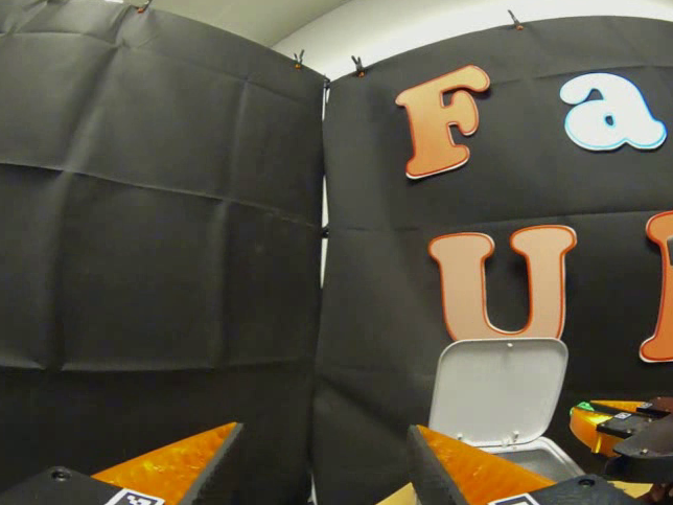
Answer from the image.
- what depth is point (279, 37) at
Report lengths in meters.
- 2.111 meters.
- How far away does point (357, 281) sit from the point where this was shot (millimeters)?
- 919 millimeters.
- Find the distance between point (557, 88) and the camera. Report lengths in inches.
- 23.6 inches.
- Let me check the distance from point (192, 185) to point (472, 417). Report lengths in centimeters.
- 74.7 centimeters.
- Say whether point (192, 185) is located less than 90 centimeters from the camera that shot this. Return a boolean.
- True
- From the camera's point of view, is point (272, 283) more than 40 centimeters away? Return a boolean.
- True
